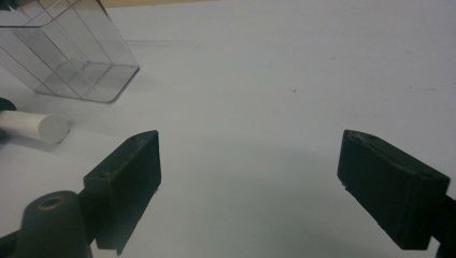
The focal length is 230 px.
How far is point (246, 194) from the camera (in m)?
0.15
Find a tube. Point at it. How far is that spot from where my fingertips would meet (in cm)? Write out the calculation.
Where the fingertips would meet: at (246, 142), depth ≈ 11.2 cm
Tube: at (38, 128), depth ≈ 20.0 cm
Forward = object depth − fingertip depth = 20.0 − 11.2 = 8.8 cm
Right of the fingertips ≈ -17.2 cm
Down from the fingertips ≈ -0.7 cm
Straight-line distance = √(forward² + right² + down²) = √(8.8² + (-17.2)² + (-0.7)²) = 19.3 cm
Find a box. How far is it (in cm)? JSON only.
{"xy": [81, 59], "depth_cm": 20.2}
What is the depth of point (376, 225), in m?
0.13
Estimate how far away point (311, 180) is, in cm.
15.2
